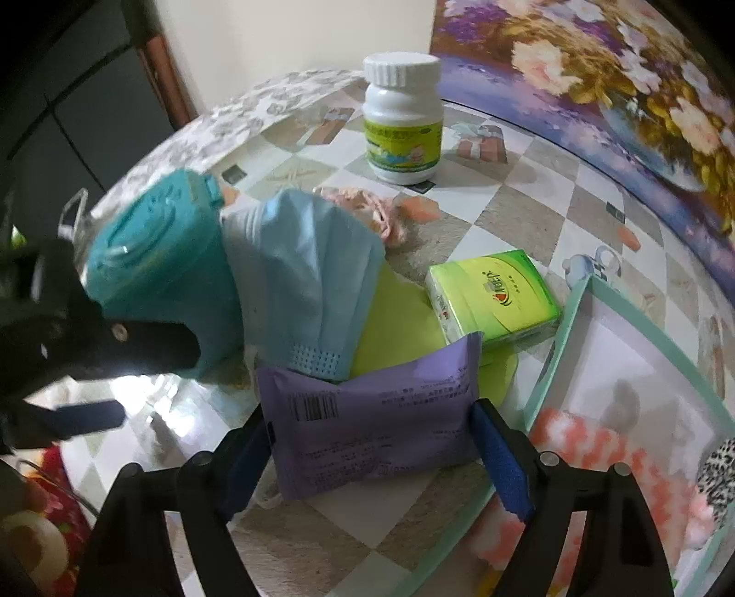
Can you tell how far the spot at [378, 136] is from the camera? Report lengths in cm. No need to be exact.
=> Approx. 17 centimeters.
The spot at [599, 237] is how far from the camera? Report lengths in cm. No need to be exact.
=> Approx. 17 centimeters.
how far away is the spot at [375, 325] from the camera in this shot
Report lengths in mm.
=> Approx. 147 millimeters.
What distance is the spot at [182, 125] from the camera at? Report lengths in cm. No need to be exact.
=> Approx. 88 centimeters.
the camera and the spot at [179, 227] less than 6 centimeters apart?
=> No.
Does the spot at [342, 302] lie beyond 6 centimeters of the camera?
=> Yes.
